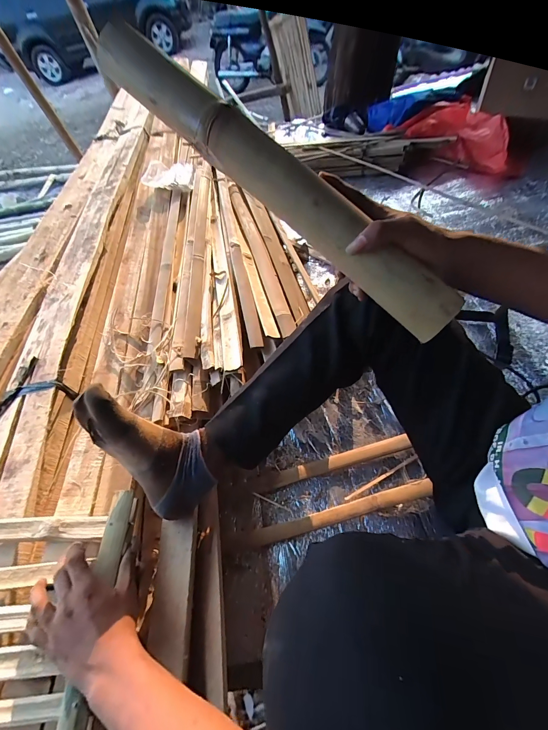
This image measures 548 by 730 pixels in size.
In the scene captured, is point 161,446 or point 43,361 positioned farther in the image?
point 43,361

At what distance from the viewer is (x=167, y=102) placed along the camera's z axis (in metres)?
0.34

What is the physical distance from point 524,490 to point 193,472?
39.3 centimetres

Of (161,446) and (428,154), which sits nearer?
(161,446)

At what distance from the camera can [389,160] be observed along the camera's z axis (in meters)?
0.99

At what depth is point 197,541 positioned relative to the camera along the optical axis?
18.28 inches

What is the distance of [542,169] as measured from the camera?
91.3cm

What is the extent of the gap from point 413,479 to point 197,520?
0.38 metres

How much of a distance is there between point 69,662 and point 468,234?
0.60 meters

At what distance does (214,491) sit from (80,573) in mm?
196

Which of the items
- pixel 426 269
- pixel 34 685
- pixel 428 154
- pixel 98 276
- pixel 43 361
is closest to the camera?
pixel 426 269

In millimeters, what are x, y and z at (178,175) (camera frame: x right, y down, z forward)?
(-297, -590, 930)

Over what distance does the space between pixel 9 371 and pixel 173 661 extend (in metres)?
0.59

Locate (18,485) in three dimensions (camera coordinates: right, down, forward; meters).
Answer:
(-0.391, 0.184, 0.457)

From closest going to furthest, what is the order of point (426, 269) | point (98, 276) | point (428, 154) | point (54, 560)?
point (426, 269), point (54, 560), point (98, 276), point (428, 154)

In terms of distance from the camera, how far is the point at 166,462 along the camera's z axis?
1.350 feet

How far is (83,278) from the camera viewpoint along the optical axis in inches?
27.93

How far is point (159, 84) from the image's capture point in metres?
0.34

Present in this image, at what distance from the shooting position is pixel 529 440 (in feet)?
1.01

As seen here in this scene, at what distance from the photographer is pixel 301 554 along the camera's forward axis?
51.1cm

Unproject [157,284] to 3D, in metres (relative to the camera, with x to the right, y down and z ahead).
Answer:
(-0.270, -0.187, 0.695)

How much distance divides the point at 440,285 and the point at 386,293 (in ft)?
0.17
